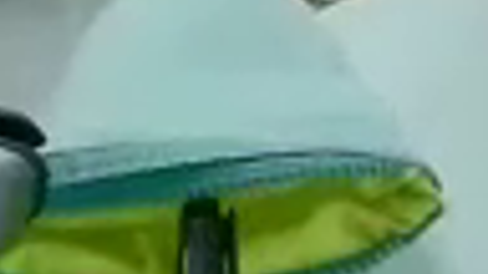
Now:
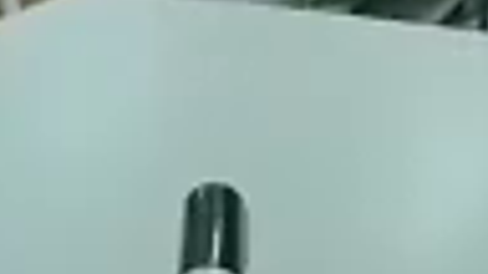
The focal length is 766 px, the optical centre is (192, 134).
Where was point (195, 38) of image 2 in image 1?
out of view
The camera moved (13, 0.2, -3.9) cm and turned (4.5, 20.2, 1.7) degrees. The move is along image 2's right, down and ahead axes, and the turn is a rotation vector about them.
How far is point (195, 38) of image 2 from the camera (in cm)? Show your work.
Match in image 1: out of view, so can't triangulate
Estimated depth ≈ 45.2 cm
